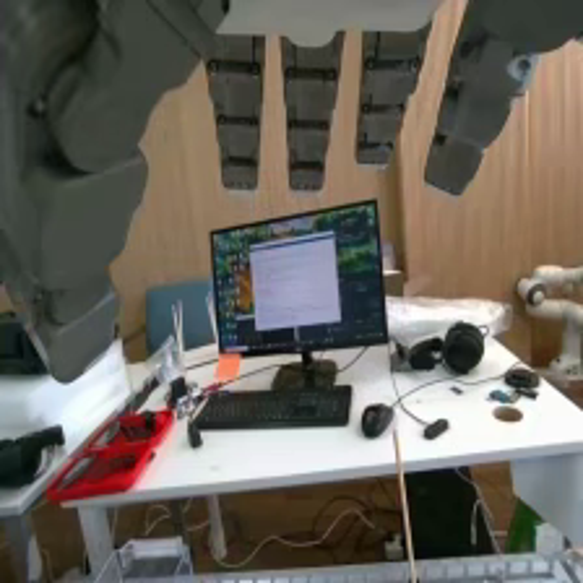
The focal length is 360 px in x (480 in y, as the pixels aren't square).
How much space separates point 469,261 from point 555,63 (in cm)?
113.6

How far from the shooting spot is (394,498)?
1858mm

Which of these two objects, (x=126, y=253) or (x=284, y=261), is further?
(x=126, y=253)

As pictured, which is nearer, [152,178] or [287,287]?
[287,287]

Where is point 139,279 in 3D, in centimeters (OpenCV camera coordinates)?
(-127.3, -6.5, 290.1)

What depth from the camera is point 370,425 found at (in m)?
0.830

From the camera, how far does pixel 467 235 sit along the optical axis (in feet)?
8.238

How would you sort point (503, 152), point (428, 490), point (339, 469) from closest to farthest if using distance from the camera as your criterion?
point (339, 469)
point (428, 490)
point (503, 152)

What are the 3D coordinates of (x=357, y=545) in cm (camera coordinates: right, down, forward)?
(29.4, 90.2, 166.4)

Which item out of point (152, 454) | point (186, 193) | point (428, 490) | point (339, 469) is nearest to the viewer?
point (339, 469)

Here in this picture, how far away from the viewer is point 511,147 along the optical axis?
2.445m

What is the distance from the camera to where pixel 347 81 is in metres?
2.596

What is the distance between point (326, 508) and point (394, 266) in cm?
140.0

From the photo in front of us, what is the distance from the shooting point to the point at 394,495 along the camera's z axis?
186.6 cm

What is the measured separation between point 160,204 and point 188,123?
0.525m

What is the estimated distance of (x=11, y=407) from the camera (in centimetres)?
101.4

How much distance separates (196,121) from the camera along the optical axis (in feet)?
8.935

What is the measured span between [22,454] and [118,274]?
7.229 feet

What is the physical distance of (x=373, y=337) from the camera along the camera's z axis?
1.063 metres

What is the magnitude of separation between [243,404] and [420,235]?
188.6 cm

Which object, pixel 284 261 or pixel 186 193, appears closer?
pixel 284 261

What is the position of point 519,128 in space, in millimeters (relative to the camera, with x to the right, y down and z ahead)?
(1541, -838, 2433)

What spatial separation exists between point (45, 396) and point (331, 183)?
2.097 m
